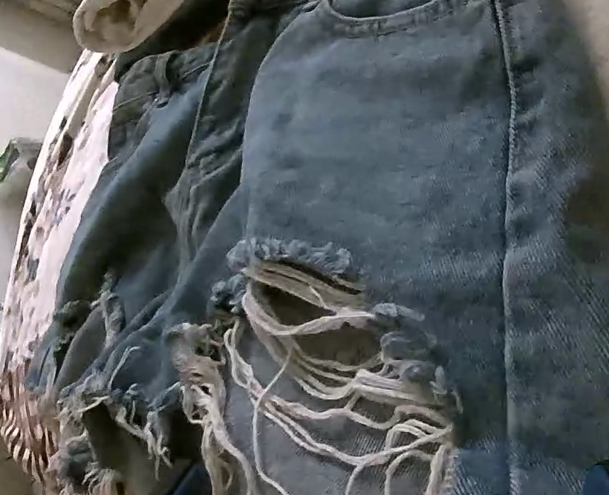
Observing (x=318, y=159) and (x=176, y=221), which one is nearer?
(x=318, y=159)

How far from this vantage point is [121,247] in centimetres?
29.9

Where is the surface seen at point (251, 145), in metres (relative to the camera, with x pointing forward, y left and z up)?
(0.202, 0.025, 0.046)

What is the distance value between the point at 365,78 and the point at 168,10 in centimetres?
28.2

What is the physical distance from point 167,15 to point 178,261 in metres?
0.243

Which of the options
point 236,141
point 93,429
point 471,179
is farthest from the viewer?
point 236,141

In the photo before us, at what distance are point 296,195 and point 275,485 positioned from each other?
0.103 m

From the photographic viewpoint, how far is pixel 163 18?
14.38 inches

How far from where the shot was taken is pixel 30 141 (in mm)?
1577

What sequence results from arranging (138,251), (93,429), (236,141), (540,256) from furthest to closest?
(138,251) → (236,141) → (93,429) → (540,256)

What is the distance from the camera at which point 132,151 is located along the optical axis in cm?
33.7

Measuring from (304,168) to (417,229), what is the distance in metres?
0.057

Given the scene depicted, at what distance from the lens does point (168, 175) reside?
0.940 ft

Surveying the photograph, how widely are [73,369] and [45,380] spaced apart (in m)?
0.049

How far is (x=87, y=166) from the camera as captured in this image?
509mm

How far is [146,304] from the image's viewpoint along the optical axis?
26.5 cm

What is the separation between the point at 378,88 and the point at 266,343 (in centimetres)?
10.0

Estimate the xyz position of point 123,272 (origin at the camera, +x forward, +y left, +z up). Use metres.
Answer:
(0.298, 0.125, -0.013)

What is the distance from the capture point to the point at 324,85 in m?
0.182

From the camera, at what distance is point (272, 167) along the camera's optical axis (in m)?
0.185

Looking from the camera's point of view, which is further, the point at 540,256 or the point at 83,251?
the point at 83,251

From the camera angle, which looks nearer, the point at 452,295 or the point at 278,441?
the point at 452,295

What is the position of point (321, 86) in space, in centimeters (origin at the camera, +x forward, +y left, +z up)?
(18.3, -0.5, 6.7)
